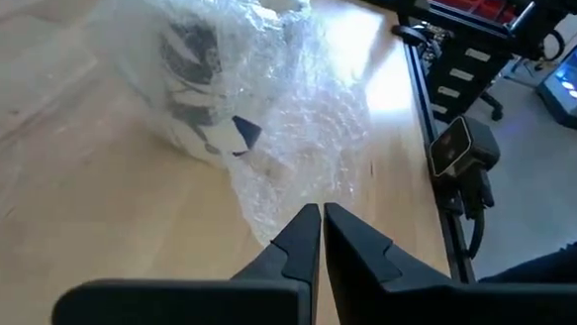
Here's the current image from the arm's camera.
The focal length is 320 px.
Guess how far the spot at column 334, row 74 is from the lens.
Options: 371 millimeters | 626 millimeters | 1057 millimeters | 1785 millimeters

371 millimeters

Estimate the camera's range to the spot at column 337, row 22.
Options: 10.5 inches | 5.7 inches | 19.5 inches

19.5 inches

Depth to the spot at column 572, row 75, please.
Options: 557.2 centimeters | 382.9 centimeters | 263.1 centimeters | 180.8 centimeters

263.1 centimeters

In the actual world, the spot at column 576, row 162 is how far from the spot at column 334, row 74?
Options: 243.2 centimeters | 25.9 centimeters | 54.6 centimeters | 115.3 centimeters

243.2 centimeters

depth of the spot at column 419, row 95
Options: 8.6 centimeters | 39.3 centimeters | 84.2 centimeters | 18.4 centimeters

39.3 centimeters

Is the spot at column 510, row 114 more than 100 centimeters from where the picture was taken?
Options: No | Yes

Yes

